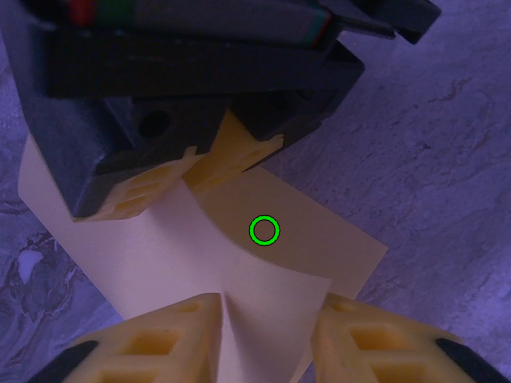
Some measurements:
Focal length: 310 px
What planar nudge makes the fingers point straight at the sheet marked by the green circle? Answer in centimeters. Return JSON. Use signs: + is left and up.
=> {"left_cm": 0.0, "up_cm": 0.2}
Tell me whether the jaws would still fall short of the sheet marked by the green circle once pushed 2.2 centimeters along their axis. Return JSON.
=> {"value": true}
